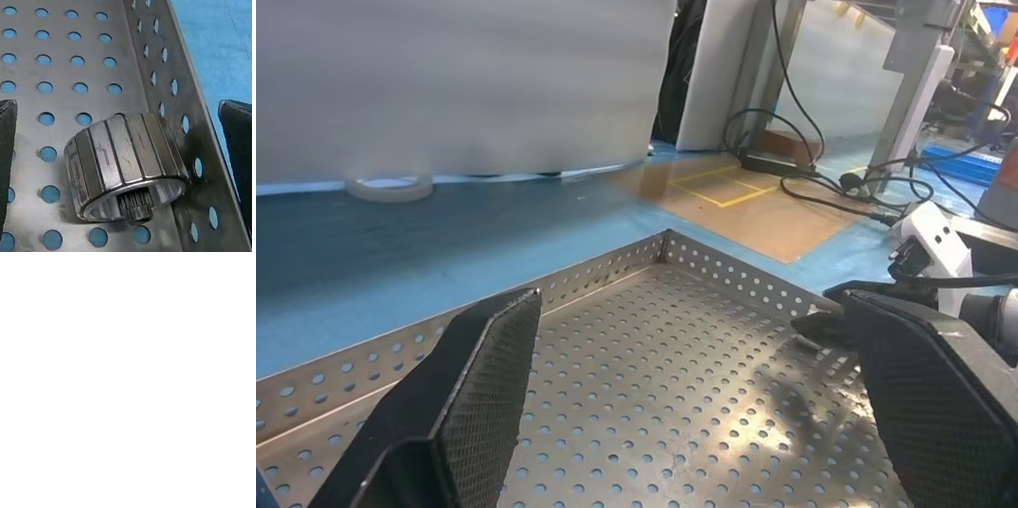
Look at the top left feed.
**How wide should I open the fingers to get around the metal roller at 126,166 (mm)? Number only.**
34

